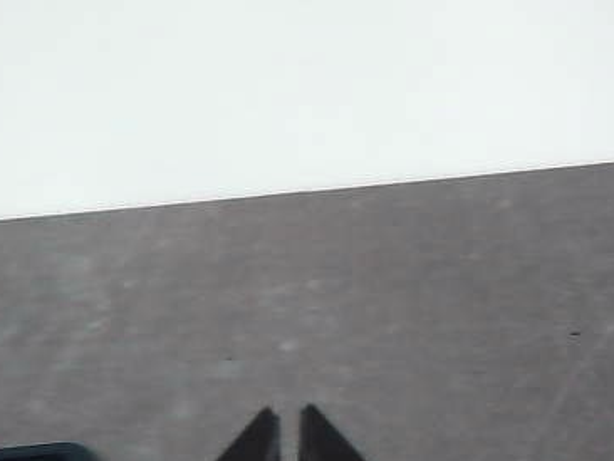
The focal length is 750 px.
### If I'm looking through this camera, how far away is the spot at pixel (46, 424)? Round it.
46 cm

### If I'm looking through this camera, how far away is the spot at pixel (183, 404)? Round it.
47 cm

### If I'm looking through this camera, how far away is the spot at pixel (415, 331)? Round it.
52 cm

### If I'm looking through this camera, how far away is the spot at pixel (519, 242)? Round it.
63 cm

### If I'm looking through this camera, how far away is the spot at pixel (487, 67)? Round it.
72 cm

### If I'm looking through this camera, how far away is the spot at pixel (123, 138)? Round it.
75 cm

